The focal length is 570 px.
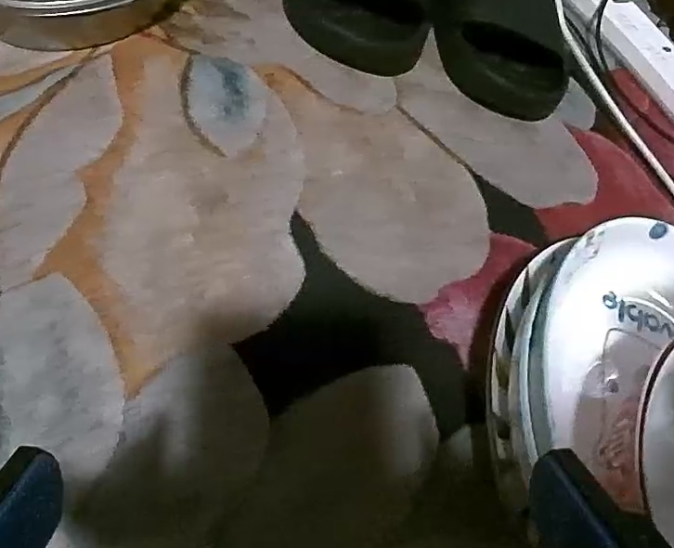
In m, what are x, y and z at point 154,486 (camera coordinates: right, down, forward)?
(-0.068, 0.080, 0.198)

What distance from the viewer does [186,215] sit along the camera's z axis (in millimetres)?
253

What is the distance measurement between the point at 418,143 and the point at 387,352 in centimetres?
12.8

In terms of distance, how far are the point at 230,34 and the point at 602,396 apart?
0.920ft

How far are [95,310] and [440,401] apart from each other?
15.5 cm

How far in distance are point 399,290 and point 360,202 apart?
0.162 ft

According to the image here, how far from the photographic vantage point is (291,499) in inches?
8.34

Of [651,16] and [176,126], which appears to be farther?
[651,16]

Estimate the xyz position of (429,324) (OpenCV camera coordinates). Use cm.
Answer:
(4.3, 2.3, 26.5)

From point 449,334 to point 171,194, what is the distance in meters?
0.146

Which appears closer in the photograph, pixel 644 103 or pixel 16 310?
pixel 16 310

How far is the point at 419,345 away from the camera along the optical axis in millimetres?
259

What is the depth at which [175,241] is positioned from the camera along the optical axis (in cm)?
24.6

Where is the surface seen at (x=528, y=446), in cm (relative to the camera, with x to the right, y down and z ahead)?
(7.3, 6.4, 20.1)

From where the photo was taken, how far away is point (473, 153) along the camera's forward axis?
1.071ft

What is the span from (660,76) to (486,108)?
208 mm

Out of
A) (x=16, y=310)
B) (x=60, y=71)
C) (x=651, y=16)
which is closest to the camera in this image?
(x=16, y=310)

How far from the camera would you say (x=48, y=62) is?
0.268 meters

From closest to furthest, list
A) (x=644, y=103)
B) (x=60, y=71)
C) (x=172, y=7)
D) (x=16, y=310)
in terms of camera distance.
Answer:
(x=16, y=310)
(x=60, y=71)
(x=172, y=7)
(x=644, y=103)

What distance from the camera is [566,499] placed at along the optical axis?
0.312ft

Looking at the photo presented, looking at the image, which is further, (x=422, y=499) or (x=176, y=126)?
(x=176, y=126)

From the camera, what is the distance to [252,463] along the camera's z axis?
0.213m

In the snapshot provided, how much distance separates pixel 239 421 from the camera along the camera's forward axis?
8.65 inches
